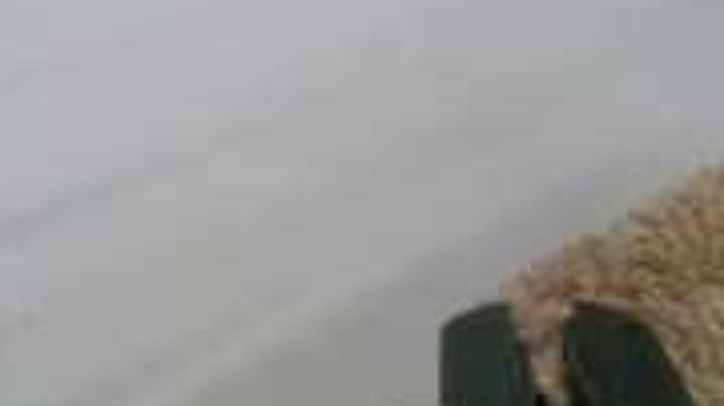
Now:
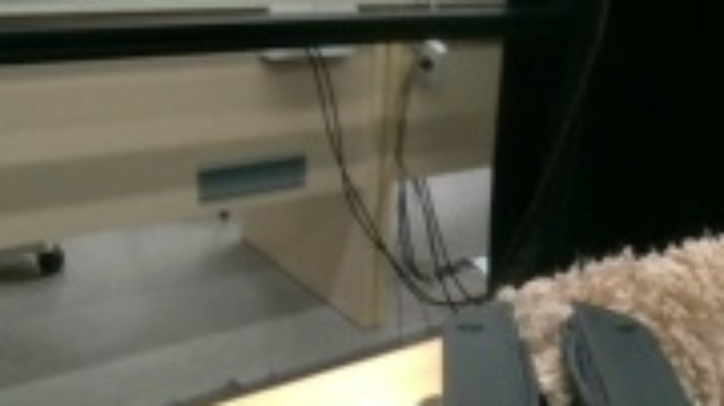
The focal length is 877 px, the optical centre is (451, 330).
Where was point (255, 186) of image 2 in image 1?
out of view
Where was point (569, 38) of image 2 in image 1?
out of view
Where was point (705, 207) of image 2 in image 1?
out of view
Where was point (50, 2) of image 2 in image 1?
out of view
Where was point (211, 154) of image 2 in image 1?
out of view
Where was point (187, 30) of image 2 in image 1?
out of view
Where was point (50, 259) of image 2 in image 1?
out of view
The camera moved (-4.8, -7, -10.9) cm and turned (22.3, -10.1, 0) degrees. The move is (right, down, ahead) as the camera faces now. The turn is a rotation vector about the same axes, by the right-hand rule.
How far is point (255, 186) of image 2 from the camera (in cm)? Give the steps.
In image 1: out of view, so can't triangulate
Depth by eye ≈ 159.2 cm
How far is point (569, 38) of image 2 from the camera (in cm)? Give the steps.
In image 1: out of view, so can't triangulate
Depth by eye ≈ 146.4 cm
